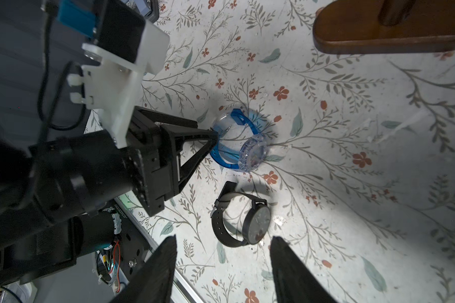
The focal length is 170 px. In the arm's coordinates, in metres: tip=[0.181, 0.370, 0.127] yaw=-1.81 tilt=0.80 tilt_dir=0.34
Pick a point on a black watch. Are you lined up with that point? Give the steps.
Black watch: at (256, 224)
Spot straight below the gripper: (276, 213)
Offset right in the image ≈ -0.013 m
Offset up in the image ≈ -0.006 m
Image right, in the arm's axes = (cos(yaw), sin(yaw)) = (cos(-1.81), sin(-1.81)) = (-0.237, -0.972)
Image up, in the arm's axes = (-sin(yaw), cos(yaw)) = (0.972, -0.237)
Move = offset right · image right + offset up · image up = -0.013 · (-0.237, -0.972) + (-0.006) · (0.972, -0.237) = (-0.003, 0.014) m
Target = tip + move = (0.181, 0.370) + (-0.003, 0.014) = (0.178, 0.384) m
Distance to move = √((-0.003)² + 0.014²) = 0.014 m
Lined up (within 0.02 m)? 0.014 < 0.02, so yes
